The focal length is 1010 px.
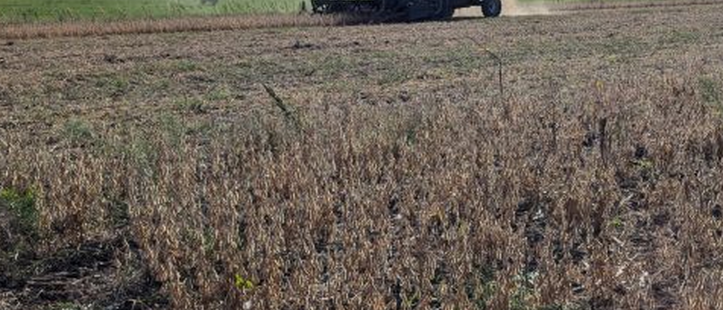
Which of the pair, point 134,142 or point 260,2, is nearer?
point 134,142

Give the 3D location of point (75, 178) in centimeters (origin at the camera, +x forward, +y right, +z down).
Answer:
(636, -179, 15)

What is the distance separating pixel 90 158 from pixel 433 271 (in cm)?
305

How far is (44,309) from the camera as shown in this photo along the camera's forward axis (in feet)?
15.9

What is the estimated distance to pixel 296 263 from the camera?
16.6 feet

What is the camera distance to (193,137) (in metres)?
8.85

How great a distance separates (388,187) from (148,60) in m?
10.5

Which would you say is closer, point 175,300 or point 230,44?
point 175,300

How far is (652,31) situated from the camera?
21.5 m

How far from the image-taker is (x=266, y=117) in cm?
865

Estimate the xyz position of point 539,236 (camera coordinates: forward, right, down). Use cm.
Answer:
(572, 101, 46)

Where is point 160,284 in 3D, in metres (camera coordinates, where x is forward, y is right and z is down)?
(5.13, -1.01, 0.65)

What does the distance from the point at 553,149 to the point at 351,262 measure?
9.93ft

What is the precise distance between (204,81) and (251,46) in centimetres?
503

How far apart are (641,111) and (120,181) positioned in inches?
181

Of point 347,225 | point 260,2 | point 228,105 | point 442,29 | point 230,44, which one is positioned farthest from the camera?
point 260,2

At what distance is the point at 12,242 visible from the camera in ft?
18.5

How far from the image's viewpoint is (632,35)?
66.1 ft

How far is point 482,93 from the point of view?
11252 millimetres

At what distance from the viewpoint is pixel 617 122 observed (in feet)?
26.5

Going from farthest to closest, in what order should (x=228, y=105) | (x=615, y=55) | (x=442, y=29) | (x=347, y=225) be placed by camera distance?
(x=442, y=29)
(x=615, y=55)
(x=228, y=105)
(x=347, y=225)

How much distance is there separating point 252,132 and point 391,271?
3.38 meters

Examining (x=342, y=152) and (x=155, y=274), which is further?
(x=342, y=152)
